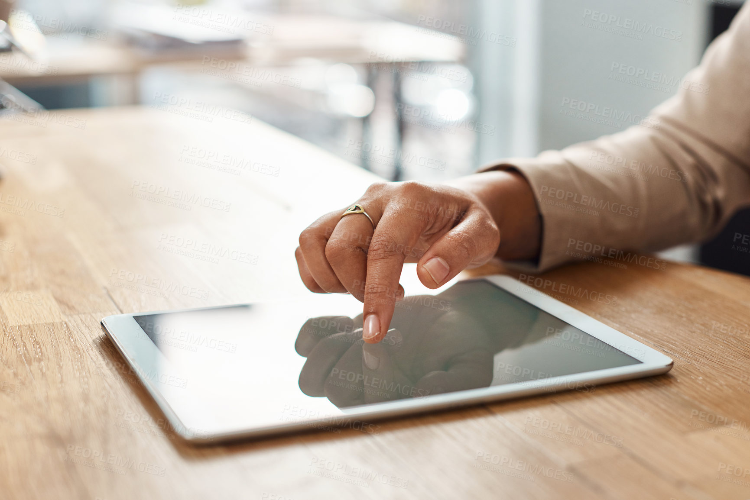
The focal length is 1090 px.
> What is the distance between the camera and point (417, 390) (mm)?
472 mm
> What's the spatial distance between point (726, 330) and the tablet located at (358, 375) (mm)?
199 mm
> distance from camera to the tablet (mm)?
486 mm
